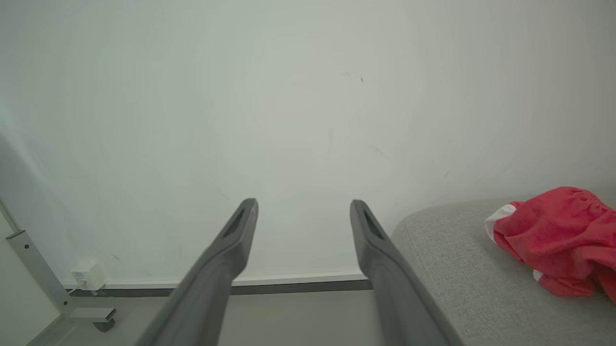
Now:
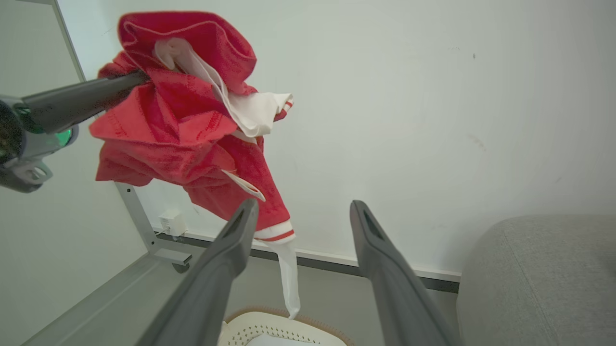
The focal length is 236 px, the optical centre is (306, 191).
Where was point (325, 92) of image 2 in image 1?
[236, 119]
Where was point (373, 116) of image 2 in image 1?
[286, 138]
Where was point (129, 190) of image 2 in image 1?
[27, 246]
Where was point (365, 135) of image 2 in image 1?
[282, 156]
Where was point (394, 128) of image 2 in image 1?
[306, 147]
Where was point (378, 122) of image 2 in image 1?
[291, 143]
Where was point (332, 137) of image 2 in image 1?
[251, 161]
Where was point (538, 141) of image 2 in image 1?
[423, 146]
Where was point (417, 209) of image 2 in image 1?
[340, 218]
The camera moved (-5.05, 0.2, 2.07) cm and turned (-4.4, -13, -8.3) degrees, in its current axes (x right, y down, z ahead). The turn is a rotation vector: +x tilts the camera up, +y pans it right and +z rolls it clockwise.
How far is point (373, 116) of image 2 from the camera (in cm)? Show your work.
Same point in image 1: (286, 138)
Lens distortion: small
With the camera's turn undone = (286, 138) rotated by (4.4, 13, 8.3) degrees = (349, 119)
Parallax in x = 349 − 373 = -24 px
Pixels from centre = 349 − 306 = 43 px
Depth = (focal length × move right − pixels from centre × move ahead) / parallax = (236 × (-5.05) − 43 × 2.07) / (-24) = (-1191.8 − 89.01) / (-24) = -1280.81 / (-24) = 53.4 cm
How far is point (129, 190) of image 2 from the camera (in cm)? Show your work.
Same point in image 1: (27, 246)
Lens distortion: too large to triangulate
Estimated depth ≈ 79.0 cm
